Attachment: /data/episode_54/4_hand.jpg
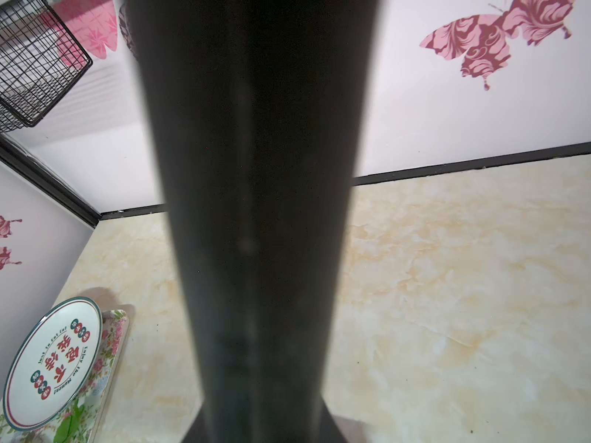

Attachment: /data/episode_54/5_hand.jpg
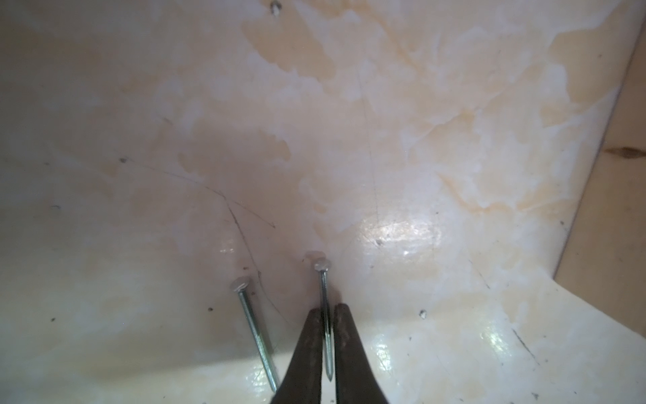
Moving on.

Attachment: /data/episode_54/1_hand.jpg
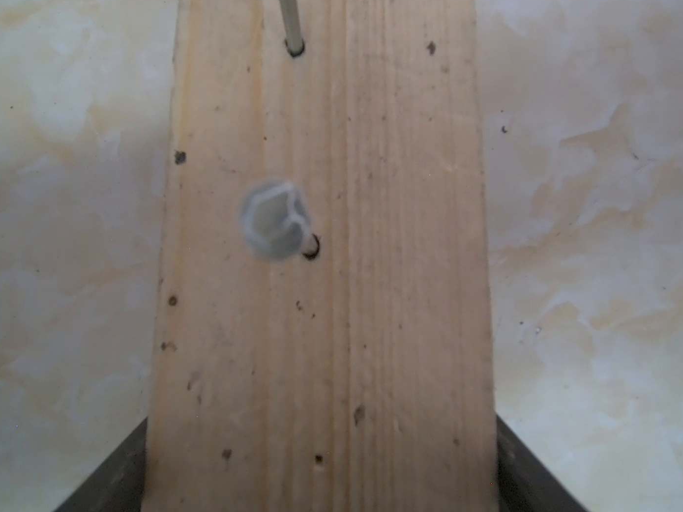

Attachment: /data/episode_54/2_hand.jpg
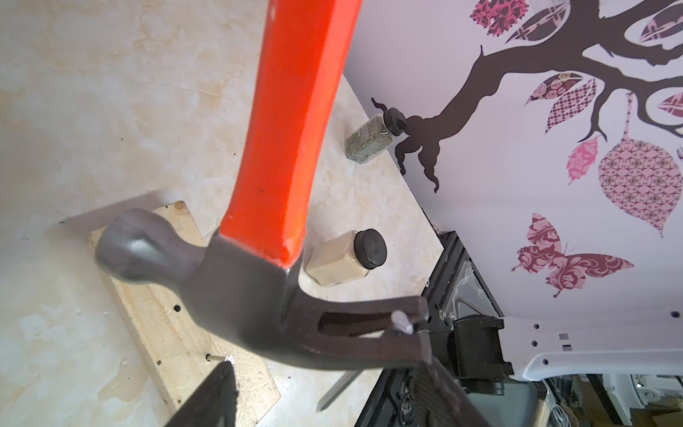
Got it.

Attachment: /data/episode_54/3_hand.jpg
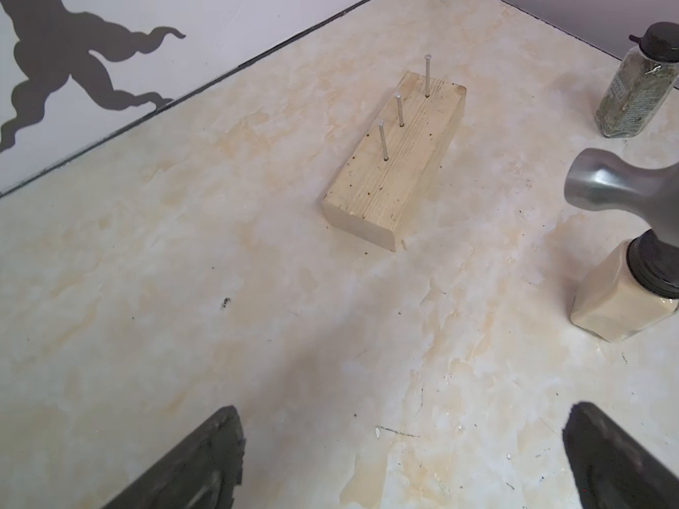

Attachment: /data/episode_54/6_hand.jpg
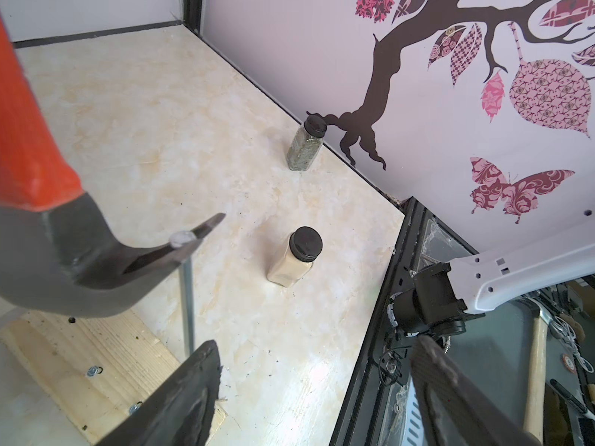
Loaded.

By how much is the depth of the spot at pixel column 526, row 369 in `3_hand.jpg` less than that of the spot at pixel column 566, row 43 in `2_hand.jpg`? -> 22.5 centimeters
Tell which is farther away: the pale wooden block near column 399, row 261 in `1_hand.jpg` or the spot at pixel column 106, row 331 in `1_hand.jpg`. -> The spot at pixel column 106, row 331 in `1_hand.jpg`
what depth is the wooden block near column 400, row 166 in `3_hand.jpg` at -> About 33.6 centimeters
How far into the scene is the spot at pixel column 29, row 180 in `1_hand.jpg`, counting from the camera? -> About 11.4 centimeters
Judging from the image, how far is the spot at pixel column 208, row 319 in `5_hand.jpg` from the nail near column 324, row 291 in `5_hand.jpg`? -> About 4.7 centimeters
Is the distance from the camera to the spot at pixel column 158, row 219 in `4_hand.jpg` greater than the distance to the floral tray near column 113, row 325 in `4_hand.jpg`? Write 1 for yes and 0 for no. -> 1
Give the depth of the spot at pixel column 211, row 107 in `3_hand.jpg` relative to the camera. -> About 48.4 centimeters
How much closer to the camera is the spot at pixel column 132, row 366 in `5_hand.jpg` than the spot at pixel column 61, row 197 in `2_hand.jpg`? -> 14.8 centimeters
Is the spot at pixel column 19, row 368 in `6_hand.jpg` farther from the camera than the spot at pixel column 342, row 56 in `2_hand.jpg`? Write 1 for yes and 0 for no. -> 1
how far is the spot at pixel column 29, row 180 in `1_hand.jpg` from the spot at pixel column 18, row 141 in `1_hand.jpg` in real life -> About 1.6 centimeters
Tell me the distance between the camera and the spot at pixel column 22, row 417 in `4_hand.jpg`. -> About 36.1 centimeters
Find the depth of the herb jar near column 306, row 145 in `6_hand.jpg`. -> About 47.0 centimeters
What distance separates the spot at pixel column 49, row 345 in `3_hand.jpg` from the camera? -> About 36.5 centimeters
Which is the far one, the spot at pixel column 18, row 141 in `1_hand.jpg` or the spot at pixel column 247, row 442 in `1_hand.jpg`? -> The spot at pixel column 18, row 141 in `1_hand.jpg`
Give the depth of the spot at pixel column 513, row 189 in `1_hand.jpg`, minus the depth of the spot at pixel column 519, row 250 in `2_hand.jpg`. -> -54.3 centimeters
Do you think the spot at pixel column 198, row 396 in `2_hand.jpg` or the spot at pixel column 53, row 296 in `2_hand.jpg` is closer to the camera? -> The spot at pixel column 198, row 396 in `2_hand.jpg`
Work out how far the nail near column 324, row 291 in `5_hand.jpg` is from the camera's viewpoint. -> About 9.2 centimeters
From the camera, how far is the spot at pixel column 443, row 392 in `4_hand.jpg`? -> About 32.9 centimeters
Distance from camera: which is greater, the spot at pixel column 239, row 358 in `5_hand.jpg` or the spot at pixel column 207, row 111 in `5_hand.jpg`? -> The spot at pixel column 239, row 358 in `5_hand.jpg`
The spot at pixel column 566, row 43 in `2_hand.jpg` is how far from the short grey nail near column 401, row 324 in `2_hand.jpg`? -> About 60.1 centimeters
